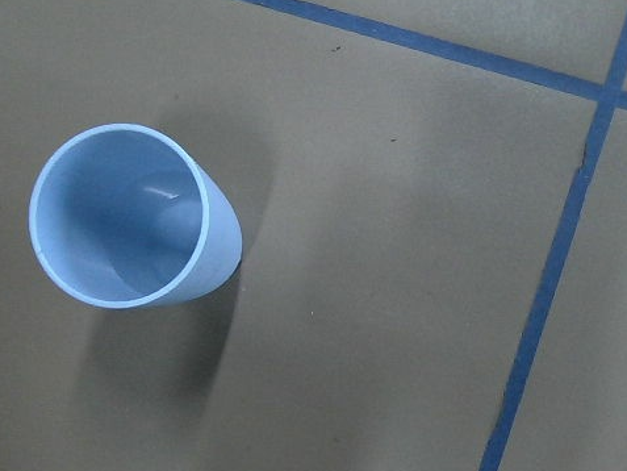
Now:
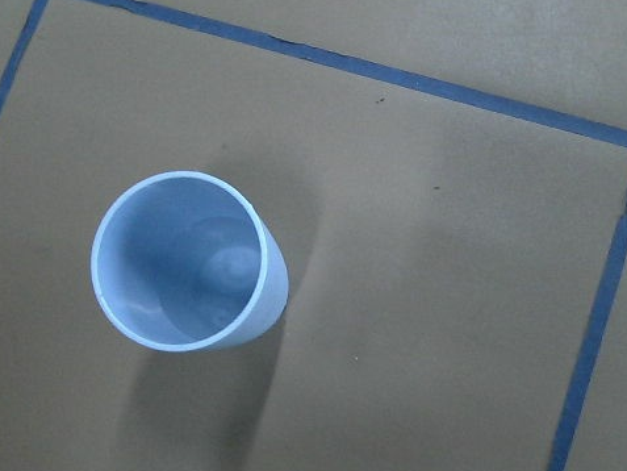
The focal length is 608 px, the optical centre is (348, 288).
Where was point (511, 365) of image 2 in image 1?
[465, 318]
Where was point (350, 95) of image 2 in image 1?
[305, 42]
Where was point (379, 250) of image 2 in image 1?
[334, 204]
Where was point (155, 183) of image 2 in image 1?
[93, 136]
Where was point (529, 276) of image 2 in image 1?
[484, 230]
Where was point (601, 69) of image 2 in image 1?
[562, 15]
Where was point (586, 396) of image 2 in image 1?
[538, 349]
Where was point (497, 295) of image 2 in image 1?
[452, 249]
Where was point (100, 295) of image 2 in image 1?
[39, 252]
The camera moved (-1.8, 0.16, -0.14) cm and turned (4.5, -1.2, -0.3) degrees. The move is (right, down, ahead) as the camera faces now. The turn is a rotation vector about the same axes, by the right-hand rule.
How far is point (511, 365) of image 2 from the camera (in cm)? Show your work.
In image 1: (465, 318)
Lens distortion: small
With the camera's turn undone = (465, 318) rotated by (-4.5, 1.2, 0.3) degrees = (479, 367)
Shift in x = 479 - 511 = -32 px
Pixels from centre = 479 - 348 = 131 px
Depth = (focal length * move right - pixels from centre * move ahead) / shift = (608 * (-1.8) - 131 * (-0.14)) / (-32) = (-1094.4 - (-18.34)) / (-32) = -1076.06 / (-32) = 33.6 cm
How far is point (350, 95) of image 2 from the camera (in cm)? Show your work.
In image 1: (305, 42)
Lens distortion: small
With the camera's turn undone = (305, 42) rotated by (-4.5, 1.2, 0.3) degrees = (320, 96)
Shift in x = 320 - 350 = -30 px
Pixels from centre = 320 - 348 = -28 px
Depth = (focal length * move right - pixels from centre * move ahead) / shift = (608 * (-1.8) - (-28) * (-0.14)) / (-30) = (-1094.4 - 3.92) / (-30) = -1098.32 / (-30) = 36.6 cm
